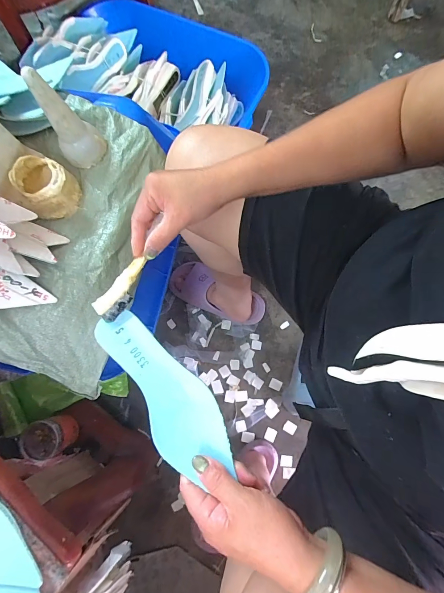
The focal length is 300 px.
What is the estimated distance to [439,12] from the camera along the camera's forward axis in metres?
1.036

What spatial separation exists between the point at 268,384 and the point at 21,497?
57.1cm

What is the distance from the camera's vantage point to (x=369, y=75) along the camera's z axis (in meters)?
1.030

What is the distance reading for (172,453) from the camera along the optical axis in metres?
0.296

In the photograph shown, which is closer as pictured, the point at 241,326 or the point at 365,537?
the point at 365,537

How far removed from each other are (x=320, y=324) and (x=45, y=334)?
0.404 metres

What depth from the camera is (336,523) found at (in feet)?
1.145

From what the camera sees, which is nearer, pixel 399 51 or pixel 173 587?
pixel 173 587

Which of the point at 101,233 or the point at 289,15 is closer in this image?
the point at 101,233

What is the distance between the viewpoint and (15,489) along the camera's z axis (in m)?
0.363

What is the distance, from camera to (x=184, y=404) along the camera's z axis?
0.321 metres

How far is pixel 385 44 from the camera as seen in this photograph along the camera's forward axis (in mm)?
1043

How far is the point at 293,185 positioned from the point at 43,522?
487 millimetres

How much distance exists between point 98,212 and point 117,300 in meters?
0.210

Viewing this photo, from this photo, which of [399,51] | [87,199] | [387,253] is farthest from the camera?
[399,51]

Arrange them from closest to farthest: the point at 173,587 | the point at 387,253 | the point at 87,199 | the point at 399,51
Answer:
the point at 387,253
the point at 87,199
the point at 173,587
the point at 399,51

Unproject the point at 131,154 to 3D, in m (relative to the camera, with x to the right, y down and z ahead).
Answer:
(-0.151, -0.237, 0.509)

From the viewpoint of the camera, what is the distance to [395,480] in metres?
0.268

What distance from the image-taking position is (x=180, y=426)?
31.0 cm

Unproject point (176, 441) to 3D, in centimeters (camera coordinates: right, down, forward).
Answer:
(-4.5, 14.5, 30.1)

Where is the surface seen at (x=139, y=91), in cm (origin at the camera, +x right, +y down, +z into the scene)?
(-22.4, -55.7, 83.1)

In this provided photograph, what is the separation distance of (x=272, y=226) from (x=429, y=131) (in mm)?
194

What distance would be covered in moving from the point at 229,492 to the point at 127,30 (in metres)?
1.115
